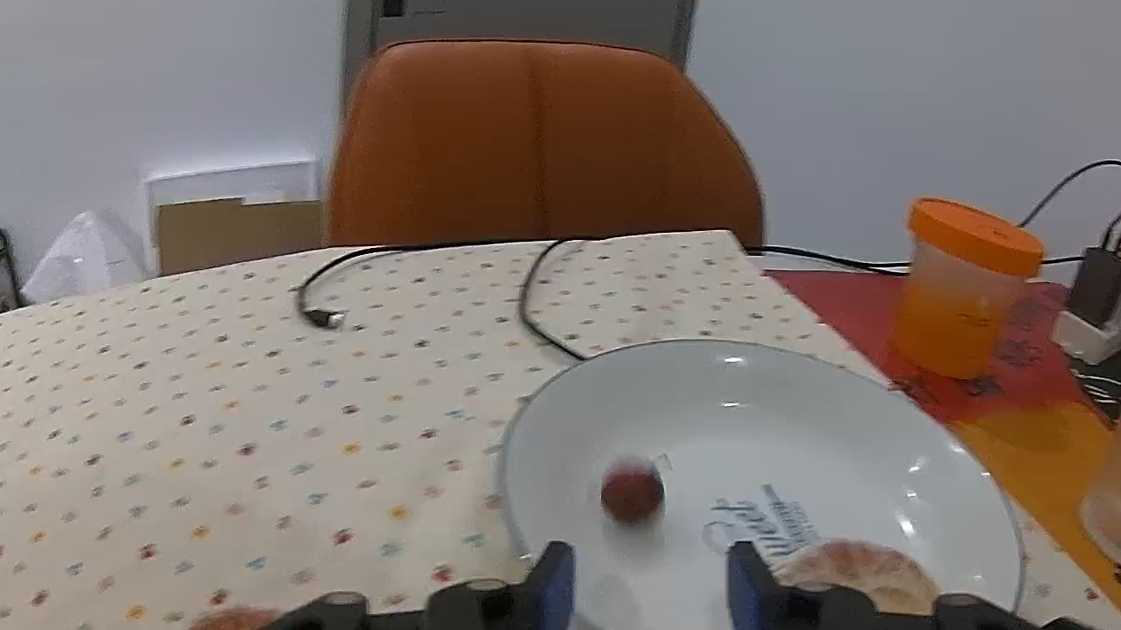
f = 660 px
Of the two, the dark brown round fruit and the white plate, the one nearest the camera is the dark brown round fruit.
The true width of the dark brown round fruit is 0.024 m.
